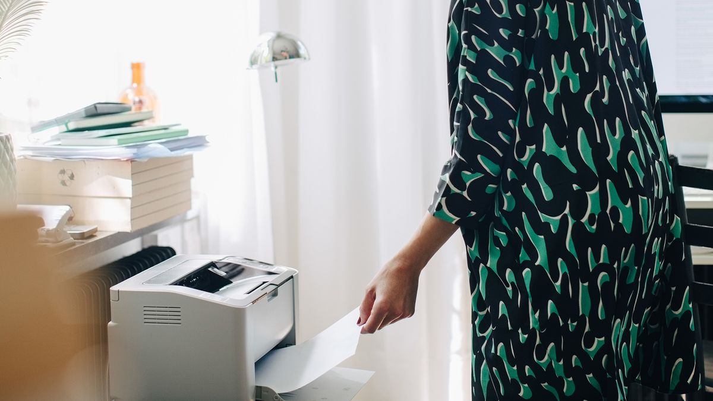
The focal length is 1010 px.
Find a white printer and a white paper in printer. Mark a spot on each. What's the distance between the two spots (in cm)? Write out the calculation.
White printer: pixel (200, 328), depth ≈ 186.7 cm
White paper in printer: pixel (309, 357), depth ≈ 192.7 cm
Offset in the image plane ≈ 20.9 cm
Depth offset = 192.7 − 186.7 = 6.0 cm
Distance = √(offset in the image plane² + depth offset²) = √(20.9² + 6.0²) = 21.7 cm
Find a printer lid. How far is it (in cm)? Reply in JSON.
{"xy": [211, 278], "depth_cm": 209.8}
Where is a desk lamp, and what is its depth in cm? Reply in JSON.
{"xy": [277, 51], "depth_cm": 231.4}
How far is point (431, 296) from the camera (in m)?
2.784
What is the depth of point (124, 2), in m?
2.864
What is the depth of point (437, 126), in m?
2.743
